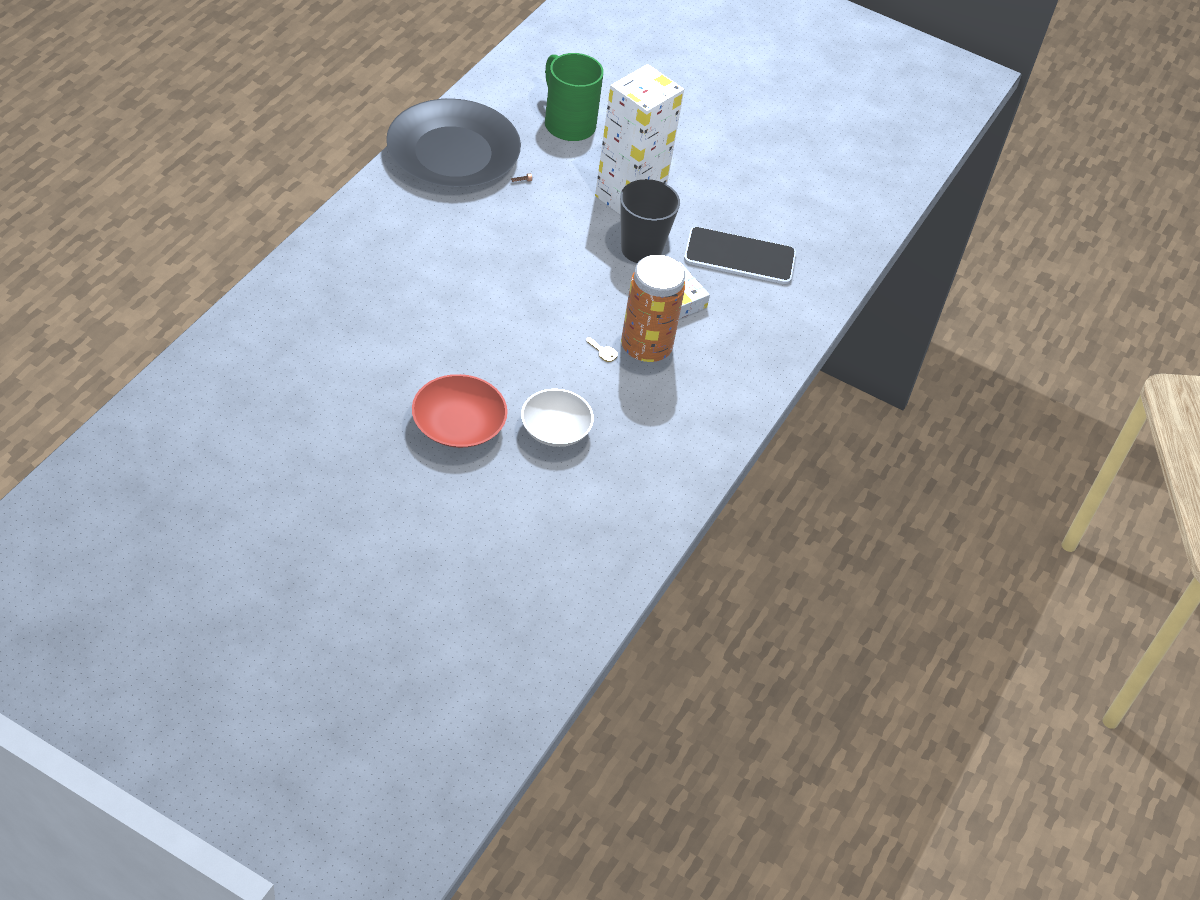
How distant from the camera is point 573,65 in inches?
98.27

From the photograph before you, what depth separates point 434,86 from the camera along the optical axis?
3854 millimetres

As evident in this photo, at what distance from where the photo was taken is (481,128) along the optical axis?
98.25 inches

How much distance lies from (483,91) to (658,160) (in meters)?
0.353

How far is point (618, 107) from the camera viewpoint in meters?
2.298

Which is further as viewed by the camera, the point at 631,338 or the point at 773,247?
the point at 773,247

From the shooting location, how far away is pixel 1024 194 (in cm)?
383.3

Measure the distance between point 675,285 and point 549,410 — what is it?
0.226 metres

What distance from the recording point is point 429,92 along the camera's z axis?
151.11 inches

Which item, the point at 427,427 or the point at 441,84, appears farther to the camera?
the point at 441,84

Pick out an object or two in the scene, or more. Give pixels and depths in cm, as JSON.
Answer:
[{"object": "key", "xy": [604, 351], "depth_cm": 224.1}, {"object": "box", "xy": [638, 132], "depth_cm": 229.5}]

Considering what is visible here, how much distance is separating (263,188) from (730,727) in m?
1.559

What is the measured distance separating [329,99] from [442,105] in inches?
53.67

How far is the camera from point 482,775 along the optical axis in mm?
1827

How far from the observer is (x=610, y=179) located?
2.392 m

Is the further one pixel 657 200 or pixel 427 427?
pixel 657 200

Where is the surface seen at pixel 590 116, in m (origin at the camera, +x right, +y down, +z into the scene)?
(-0.014, -0.490, 2.488)

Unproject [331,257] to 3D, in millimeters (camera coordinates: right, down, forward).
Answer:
(-365, -262, 2303)
